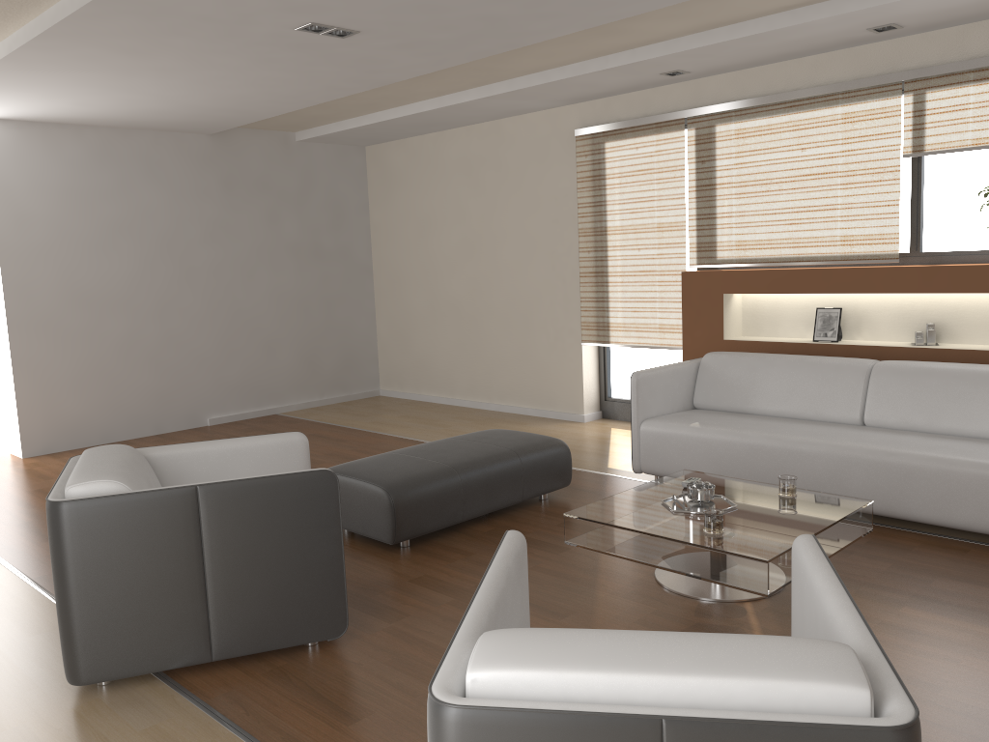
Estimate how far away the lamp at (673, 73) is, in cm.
565.1
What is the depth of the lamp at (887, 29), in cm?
470.1
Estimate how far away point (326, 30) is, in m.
4.221
